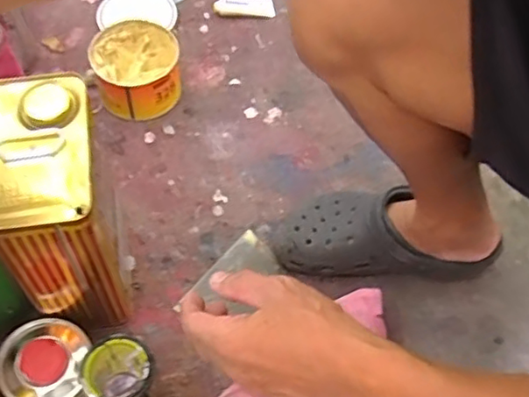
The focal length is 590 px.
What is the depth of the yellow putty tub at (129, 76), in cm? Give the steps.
Edges: (135, 19), (135, 121)
True span ≈ 14.5 cm
Span in the image = 121 − 19 = 102 px
Distance = focal length × true span / span in the image = 590 × 14.5 / 102 = 83.9 cm
